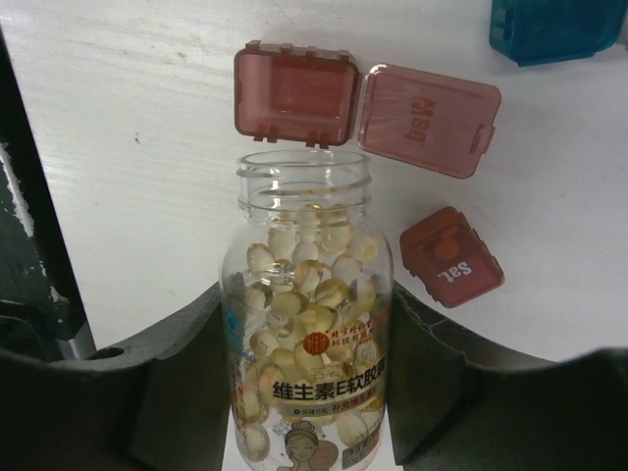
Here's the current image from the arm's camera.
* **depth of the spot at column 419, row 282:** 0.19 m.
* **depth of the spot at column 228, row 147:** 0.15 m.
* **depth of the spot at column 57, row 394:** 0.04 m.
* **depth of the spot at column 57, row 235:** 0.19 m.
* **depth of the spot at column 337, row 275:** 0.10 m.
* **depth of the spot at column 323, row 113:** 0.12 m.
